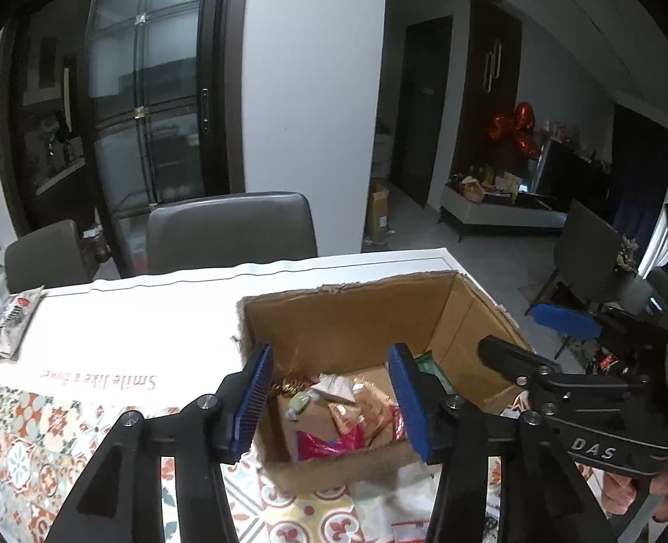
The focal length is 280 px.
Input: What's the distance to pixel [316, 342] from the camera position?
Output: Measured from the camera, pixel [316, 342] is 282 millimeters away.
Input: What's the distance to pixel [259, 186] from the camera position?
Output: Measured from the camera, pixel [259, 186] is 1191 millimeters away.
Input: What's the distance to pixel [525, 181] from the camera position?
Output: Measured from the camera, pixel [525, 181] is 2351 millimeters away.
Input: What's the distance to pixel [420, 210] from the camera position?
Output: Measured from the camera, pixel [420, 210] is 2671 millimeters away.
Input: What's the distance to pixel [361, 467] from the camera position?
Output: Measured from the camera, pixel [361, 467] is 160 millimeters away.
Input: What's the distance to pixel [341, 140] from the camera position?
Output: Measured from the camera, pixel [341, 140] is 1156 millimeters away.
